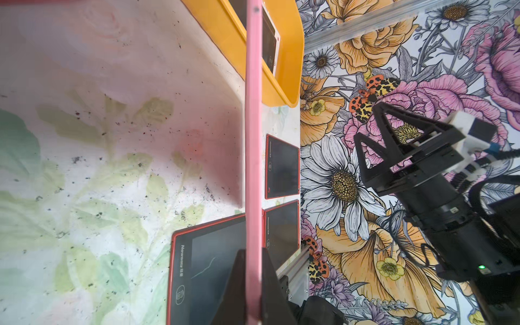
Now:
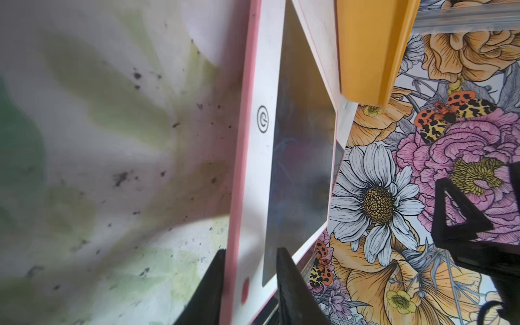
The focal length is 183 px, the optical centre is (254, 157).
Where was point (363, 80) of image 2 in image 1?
[265, 89]
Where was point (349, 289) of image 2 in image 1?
[345, 274]
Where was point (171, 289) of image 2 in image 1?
[122, 233]
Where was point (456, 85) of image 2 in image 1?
[368, 73]
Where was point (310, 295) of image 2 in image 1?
on the gripper
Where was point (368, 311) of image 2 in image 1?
[367, 289]
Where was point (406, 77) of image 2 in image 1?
[332, 78]
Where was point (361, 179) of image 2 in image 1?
[325, 168]
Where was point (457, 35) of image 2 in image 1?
[356, 39]
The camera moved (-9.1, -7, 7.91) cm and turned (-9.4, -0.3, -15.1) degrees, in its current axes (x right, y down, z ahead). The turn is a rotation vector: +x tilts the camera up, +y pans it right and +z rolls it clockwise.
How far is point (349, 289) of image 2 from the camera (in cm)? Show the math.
In image 1: (345, 274)
Lens distortion: small, but non-square pixels can throw off triangulation
Depth ≈ 59.2 cm
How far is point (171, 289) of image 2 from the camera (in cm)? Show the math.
In image 1: (122, 233)
Lens distortion: small, but non-square pixels can throw off triangulation
Depth ≈ 11.0 cm
